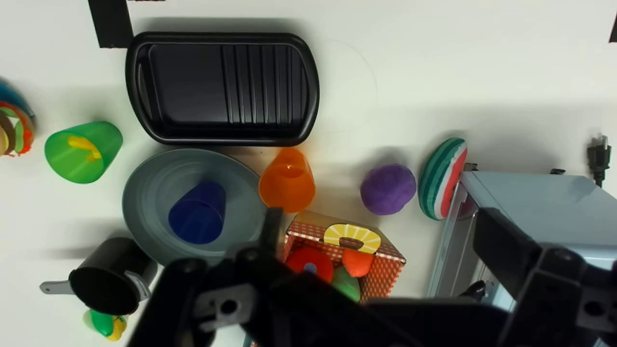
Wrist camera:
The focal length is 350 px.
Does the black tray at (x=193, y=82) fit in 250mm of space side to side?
Yes
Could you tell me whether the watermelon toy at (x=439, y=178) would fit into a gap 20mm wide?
No
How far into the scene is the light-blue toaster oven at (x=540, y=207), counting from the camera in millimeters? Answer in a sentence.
The light-blue toaster oven at (x=540, y=207) sits 435mm from the camera.
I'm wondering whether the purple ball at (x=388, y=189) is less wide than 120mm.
Yes
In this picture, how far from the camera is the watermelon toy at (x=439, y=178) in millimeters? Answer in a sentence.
The distance from the camera to the watermelon toy at (x=439, y=178) is 501mm.
